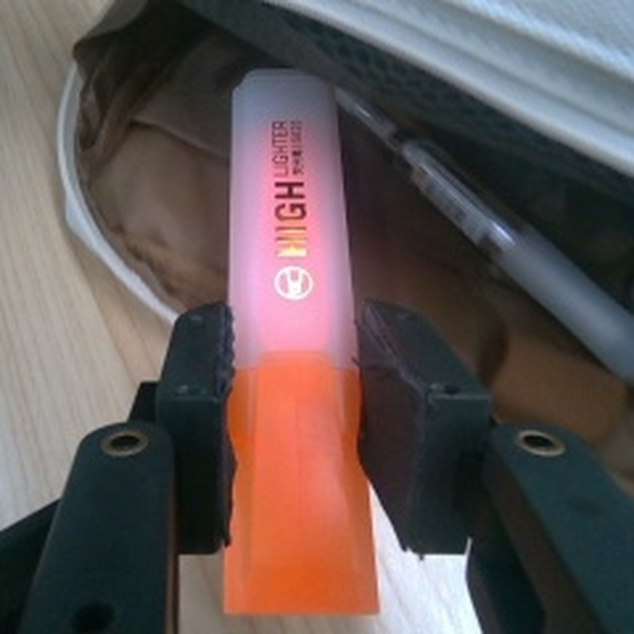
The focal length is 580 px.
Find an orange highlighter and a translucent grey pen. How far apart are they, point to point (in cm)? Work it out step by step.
Orange highlighter: at (302, 548), depth ≈ 7.3 cm
Translucent grey pen: at (606, 326), depth ≈ 12.6 cm
Offset in the image plane ≈ 7.7 cm
Depth offset = 12.6 - 7.3 = 5.3 cm
Total distance = sqrt(offset in the image plane^2 + depth offset^2) = sqrt(7.7^2 + 5.3^2) = 9.3 cm
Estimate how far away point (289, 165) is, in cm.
10.6
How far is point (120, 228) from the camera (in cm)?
15.8
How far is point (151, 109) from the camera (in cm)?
17.0
